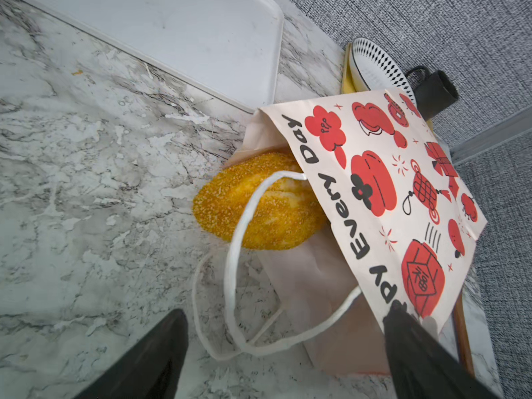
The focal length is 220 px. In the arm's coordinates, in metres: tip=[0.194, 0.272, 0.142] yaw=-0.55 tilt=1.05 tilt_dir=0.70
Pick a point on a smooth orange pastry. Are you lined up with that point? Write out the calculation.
Smooth orange pastry: pixel (290, 215)
Spot straight below the gripper: (212, 325)
Offset right in the picture: about 0.044 m
Offset up in the picture: about 0.085 m
Picture right, in the arm's axes = (cos(yaw), sin(yaw)) = (cos(-0.55), sin(-0.55)) = (0.853, -0.523)
Picture up, in the arm's axes = (-sin(yaw), cos(yaw)) = (0.523, 0.853)
Move = offset right * picture right + offset up * picture up = 0.044 * (0.853, -0.523) + 0.085 * (0.523, 0.853) = (0.082, 0.049) m
Target = tip + move = (0.194, 0.272) + (0.082, 0.049) = (0.276, 0.321) m
Length of the move = sqrt(0.082^2 + 0.049^2) = 0.096 m
Lined up (within 0.02 m)? 0.096 >= 0.02, so no
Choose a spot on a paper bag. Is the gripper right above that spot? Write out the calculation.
Paper bag: pixel (401, 210)
Spot straight below the gripper: (212, 325)
Offset right in the picture: about 0.134 m
Offset up in the picture: about 0.090 m
Picture right, in the arm's axes = (cos(yaw), sin(yaw)) = (cos(-0.55), sin(-0.55)) = (0.853, -0.523)
Picture up, in the arm's axes = (-sin(yaw), cos(yaw)) = (0.523, 0.853)
Move = offset right * picture right + offset up * picture up = 0.134 * (0.853, -0.523) + 0.090 * (0.523, 0.853) = (0.161, 0.007) m
Target = tip + move = (0.194, 0.272) + (0.161, 0.007) = (0.355, 0.279) m
Length of the move = sqrt(0.161^2 + 0.007^2) = 0.161 m
Lined up (within 0.02 m)? 0.161 >= 0.02, so no
